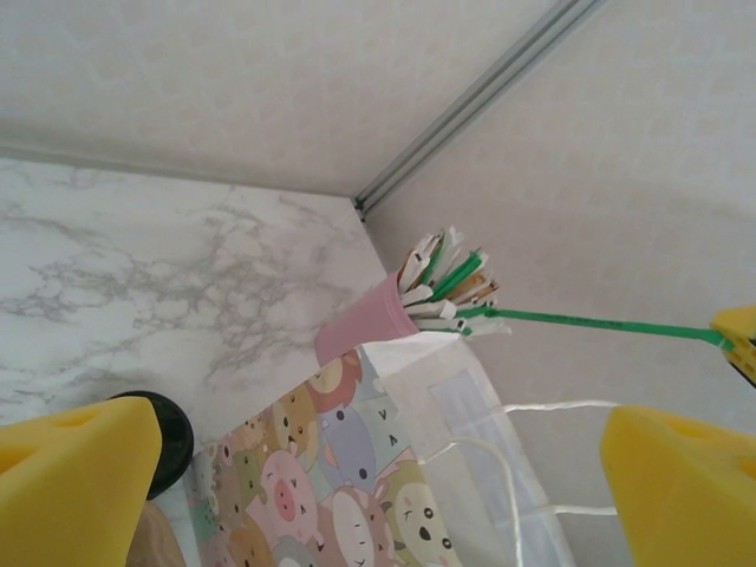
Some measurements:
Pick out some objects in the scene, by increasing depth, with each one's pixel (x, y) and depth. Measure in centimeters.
- animal print paper bag: [327, 475], 28.7 cm
- black round lid: [177, 442], 38.6 cm
- pink cup: [379, 315], 53.9 cm

